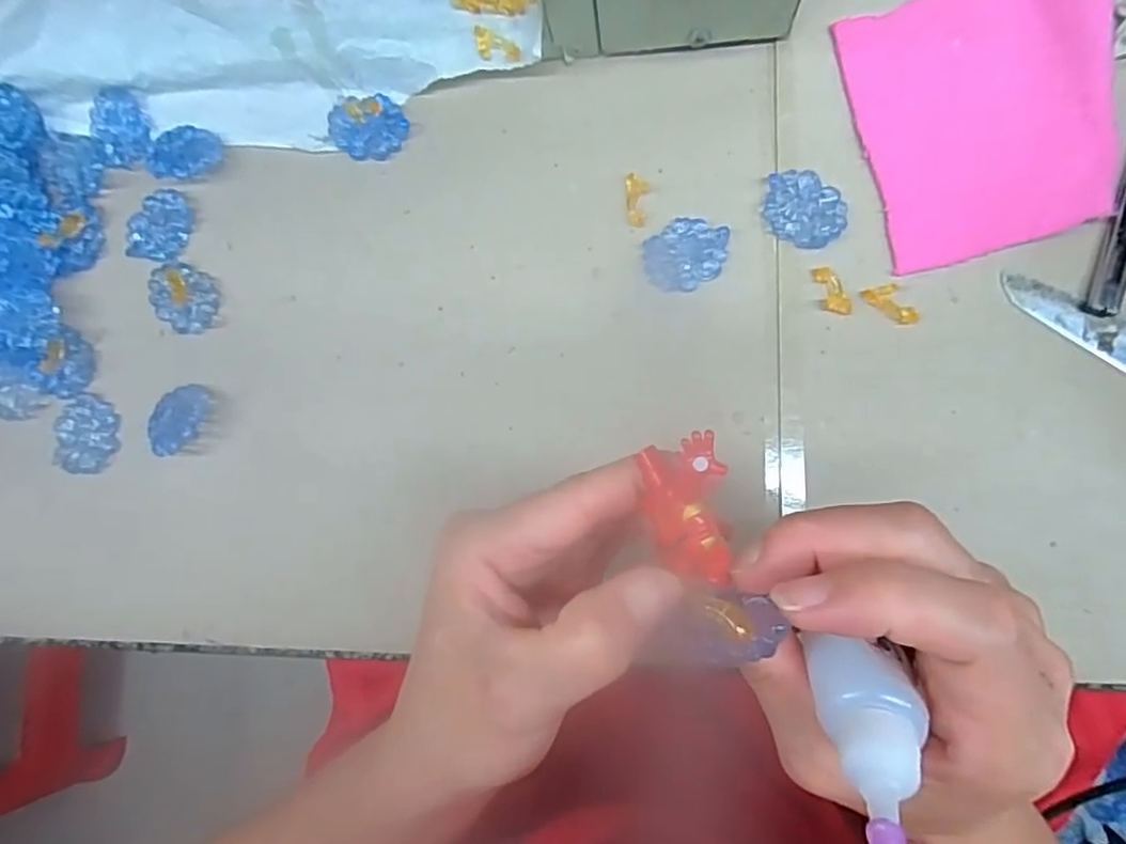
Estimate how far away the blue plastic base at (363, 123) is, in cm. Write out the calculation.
Opposite edges: (327, 127), (410, 127)
Real size ~ 3.9 cm
Size in pixels = 410 - 327 = 83 px
Focal length ~ 660 px
Depth = focal length * real size / size in pixels = 660 * 3.9 / 83 = 31.0 cm
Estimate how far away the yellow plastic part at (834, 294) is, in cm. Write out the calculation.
Opposite edges: (824, 266), (842, 315)
Real size ~ 2.3 cm
Size in pixels = sqrt((842 - 824)**2 + (315 - 266)**2) = 52 px
Depth = focal length * real size / size in pixels = 660 * 2.3 / 52 = 29.2 cm
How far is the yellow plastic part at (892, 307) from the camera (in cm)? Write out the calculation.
Opposite edges: (867, 288), (917, 322)
Real size ~ 2.6 cm
Size in pixels = sqrt((917 - 867)**2 + (322 - 288)**2) = 60 px
Depth = focal length * real size / size in pixels = 660 * 2.6 / 60 = 28.6 cm
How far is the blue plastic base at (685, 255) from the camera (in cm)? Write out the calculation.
Opposite edges: (641, 253), (728, 253)
Real size ~ 3.9 cm
Size in pixels = 728 - 641 = 87 px
Depth = focal length * real size / size in pixels = 660 * 3.9 / 87 = 29.6 cm
